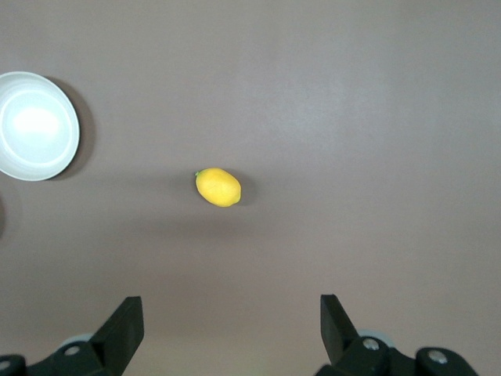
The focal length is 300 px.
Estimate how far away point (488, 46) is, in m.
0.527
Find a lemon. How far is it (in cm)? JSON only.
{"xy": [218, 186], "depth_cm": 53.7}
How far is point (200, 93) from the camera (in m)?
0.561
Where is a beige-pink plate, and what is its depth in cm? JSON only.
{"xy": [34, 125], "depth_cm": 57.2}
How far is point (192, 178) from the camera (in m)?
0.590
